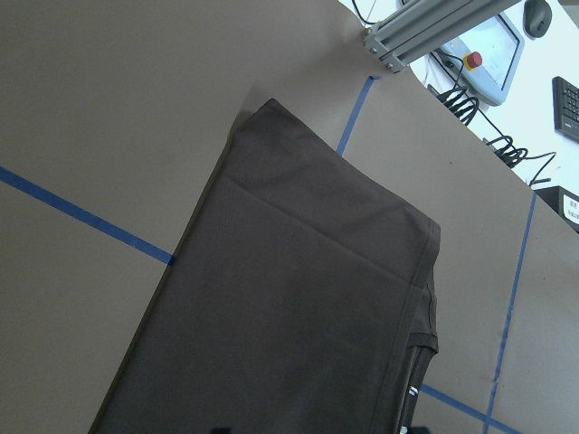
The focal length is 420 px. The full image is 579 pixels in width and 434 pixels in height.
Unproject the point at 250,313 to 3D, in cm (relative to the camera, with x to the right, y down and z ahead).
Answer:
(-4.2, 9.9, 44.4)

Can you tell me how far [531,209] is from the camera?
75.5cm

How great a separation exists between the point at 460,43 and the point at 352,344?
0.63 meters

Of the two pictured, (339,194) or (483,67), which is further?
(483,67)

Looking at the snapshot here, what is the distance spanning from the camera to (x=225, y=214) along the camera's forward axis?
1.451 feet

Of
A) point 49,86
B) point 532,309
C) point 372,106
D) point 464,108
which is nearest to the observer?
point 49,86

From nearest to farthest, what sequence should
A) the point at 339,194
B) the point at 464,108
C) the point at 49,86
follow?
the point at 49,86 < the point at 339,194 < the point at 464,108

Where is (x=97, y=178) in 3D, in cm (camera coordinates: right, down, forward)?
(-17.5, -3.7, 38.1)

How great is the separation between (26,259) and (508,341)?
67.6 centimetres

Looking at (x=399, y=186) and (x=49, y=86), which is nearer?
(x=49, y=86)

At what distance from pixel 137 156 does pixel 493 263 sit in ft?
1.85

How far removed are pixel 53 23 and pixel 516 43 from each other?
0.93 metres

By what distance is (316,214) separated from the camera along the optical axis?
0.50m

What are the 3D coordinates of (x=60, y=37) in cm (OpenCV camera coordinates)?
(-20.8, -16.5, 37.9)

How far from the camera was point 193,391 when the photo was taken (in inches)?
15.87

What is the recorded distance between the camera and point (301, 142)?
505 millimetres

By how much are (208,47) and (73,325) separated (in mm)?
309

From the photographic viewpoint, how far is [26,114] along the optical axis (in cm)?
35.8

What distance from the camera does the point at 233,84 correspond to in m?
0.47

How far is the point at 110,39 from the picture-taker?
1.320ft

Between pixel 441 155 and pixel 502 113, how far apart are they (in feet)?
1.19

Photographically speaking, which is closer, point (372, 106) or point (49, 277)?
point (49, 277)

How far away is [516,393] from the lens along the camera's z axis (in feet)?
2.19
